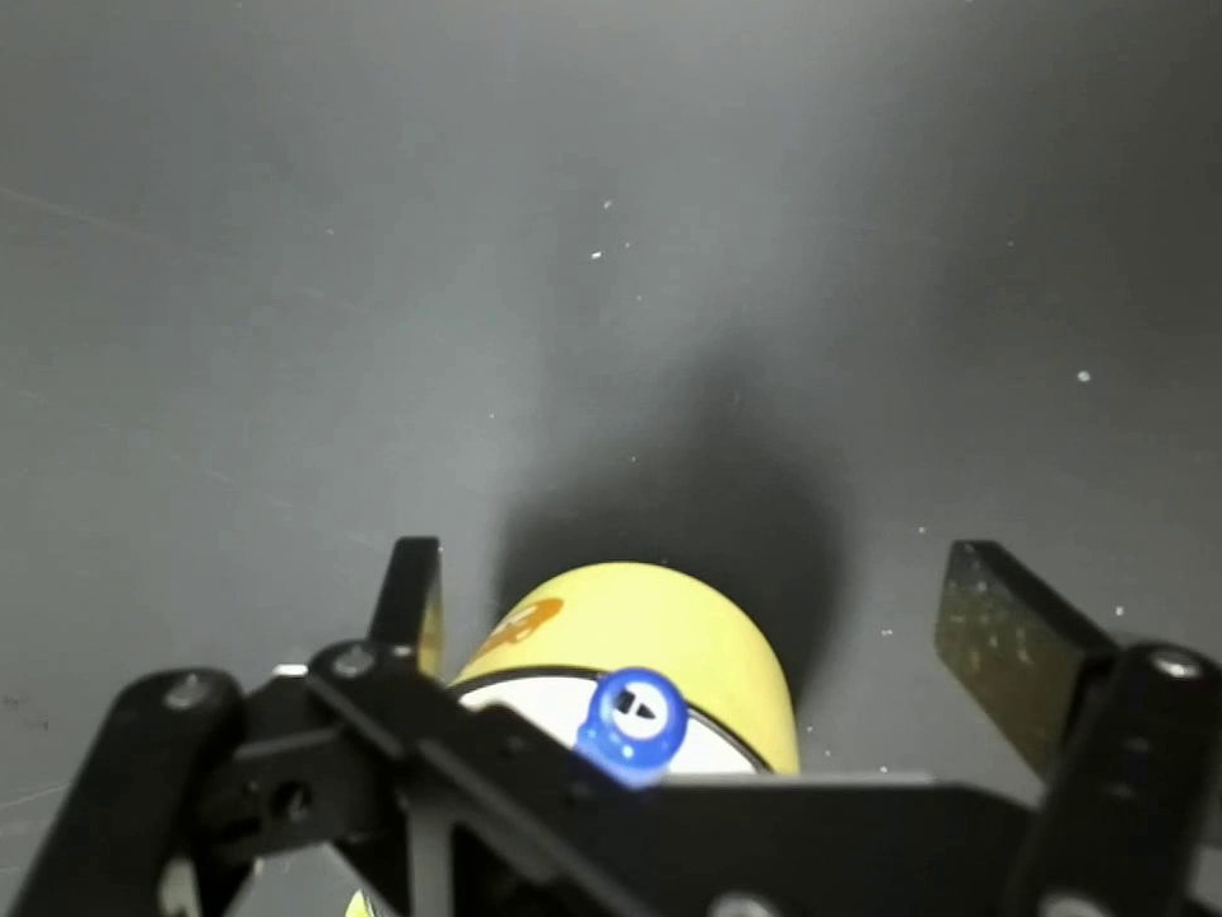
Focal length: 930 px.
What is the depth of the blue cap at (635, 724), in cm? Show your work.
Real size ~ 1.6 cm
Edge pixels: (592, 699), (677, 749)
Size in the image = sqrt((677 - 592)**2 + (749 - 699)**2) = 99 px
Depth = focal length * real size / size in the image = 930 * 1.6 / 99 = 15.0 cm
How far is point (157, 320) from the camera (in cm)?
28.0
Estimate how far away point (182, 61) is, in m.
0.260
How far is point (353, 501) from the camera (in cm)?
27.7
